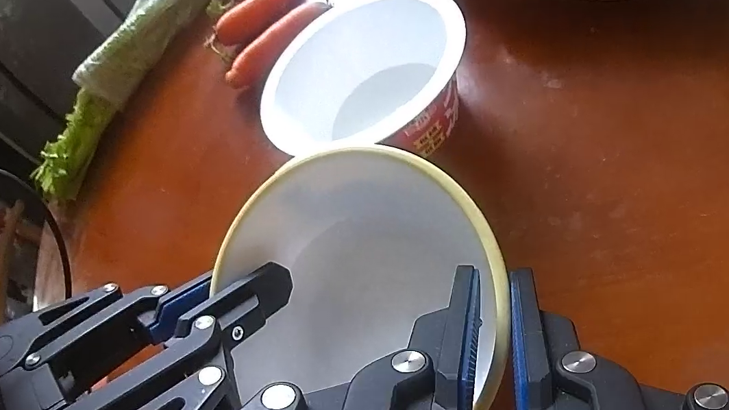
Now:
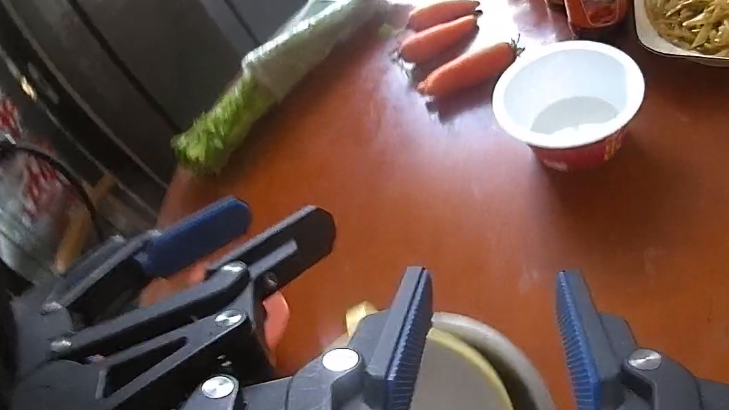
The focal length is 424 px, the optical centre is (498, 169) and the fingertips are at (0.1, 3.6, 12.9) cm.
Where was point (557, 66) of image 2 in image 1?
[360, 26]
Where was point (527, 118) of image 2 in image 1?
[328, 106]
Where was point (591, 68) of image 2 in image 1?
[404, 23]
